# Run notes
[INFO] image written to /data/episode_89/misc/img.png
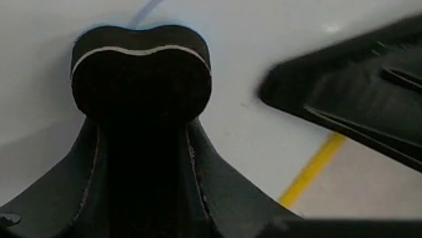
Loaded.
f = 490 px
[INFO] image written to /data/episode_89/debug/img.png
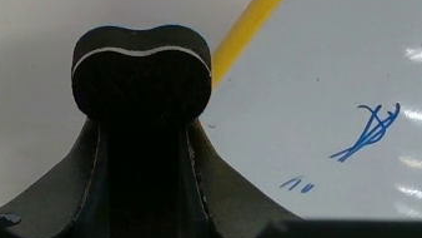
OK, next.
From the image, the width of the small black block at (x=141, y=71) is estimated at 3.7 cm.
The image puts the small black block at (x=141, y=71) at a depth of 12.9 cm.
